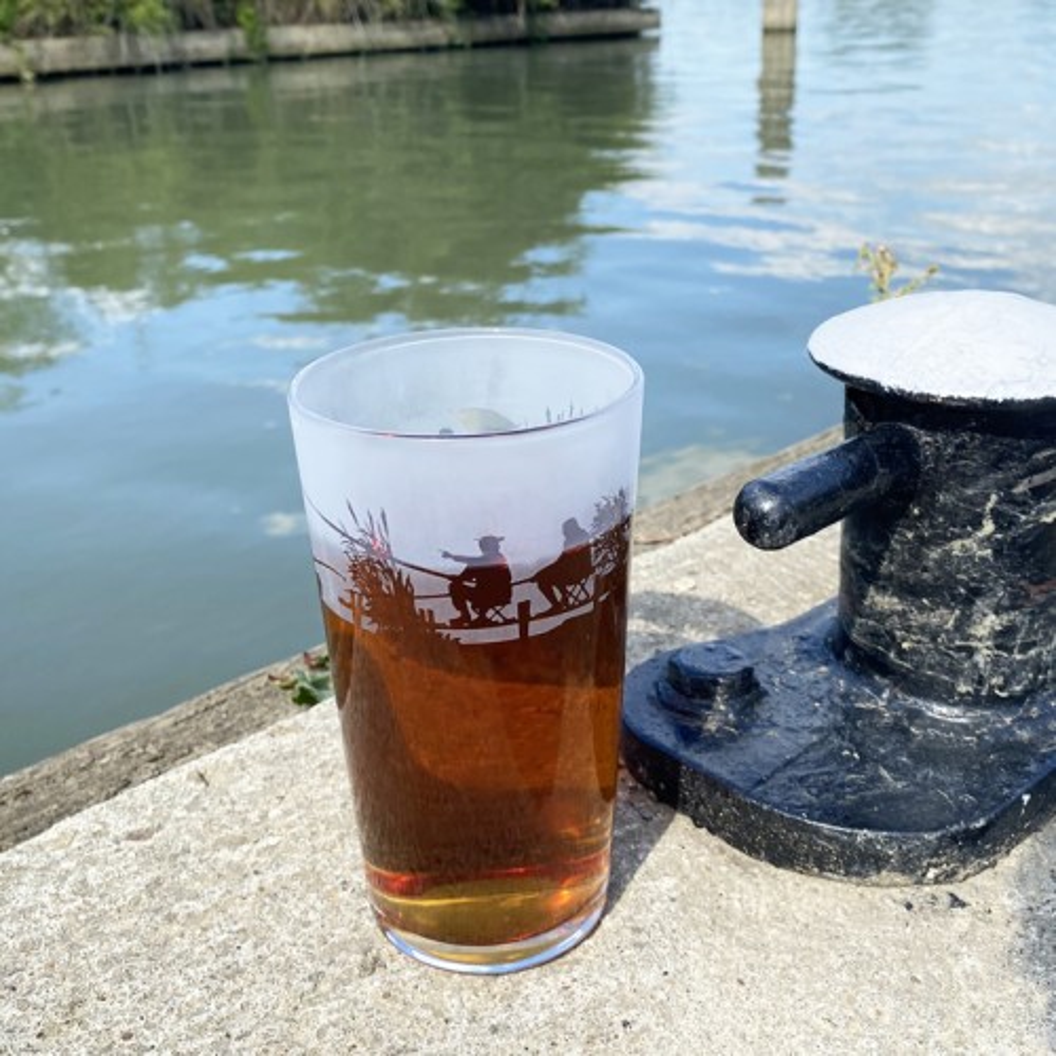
Prompt: For the spot at (x=689, y=693) and the pint glass, which is farther from the camera?
[A] the pint glass
[B] the spot at (x=689, y=693)
Response: B

Prompt: Hey, which is nearer the camera, the spot at (x=514, y=662) or the spot at (x=945, y=769)?
[A] the spot at (x=945, y=769)
[B] the spot at (x=514, y=662)
Response: B

Prompt: How far is the pint glass near (x=474, y=621) away from the glass base near (x=501, y=951)?
[A] 10.3 centimeters
[B] 20.3 centimeters
Response: A

Prompt: Please estimate how far the spot at (x=945, y=769) lies from the spot at (x=514, y=662).
[A] 16.0 centimeters
[B] 24.4 centimeters
[C] 37.4 centimeters
[D] 10.5 centimeters
Response: A

Prompt: Camera-to-glass base range?
[A] 51.1 centimeters
[B] 28.3 centimeters
Response: A

Prompt: is the spot at (x=379, y=788) closer than 27 centimeters to the camera
[A] Yes
[B] No
Response: B

Prompt: Distance from the spot at (x=689, y=693) to the spot at (x=379, y=788)?
[A] 13.7 centimeters
[B] 7.0 centimeters
Response: A

